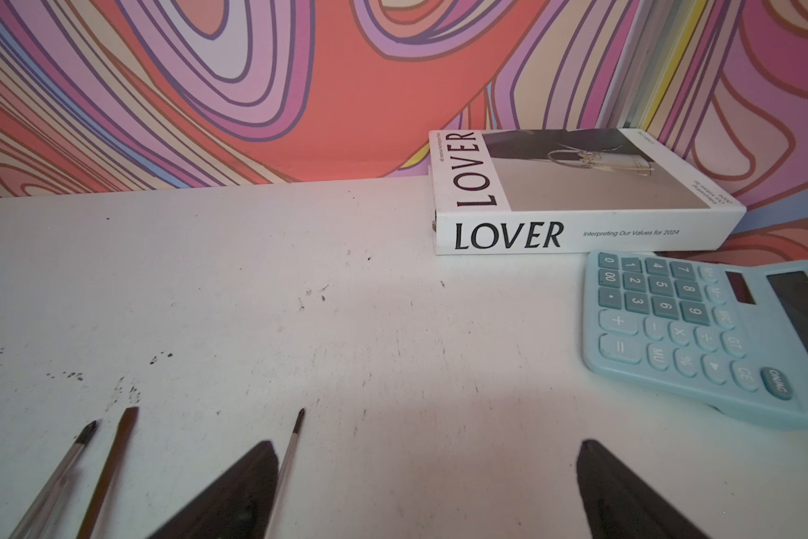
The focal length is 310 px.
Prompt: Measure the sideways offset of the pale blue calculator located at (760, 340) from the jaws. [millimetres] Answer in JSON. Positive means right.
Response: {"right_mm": 203}

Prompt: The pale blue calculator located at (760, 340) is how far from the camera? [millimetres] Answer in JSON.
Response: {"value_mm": 195}

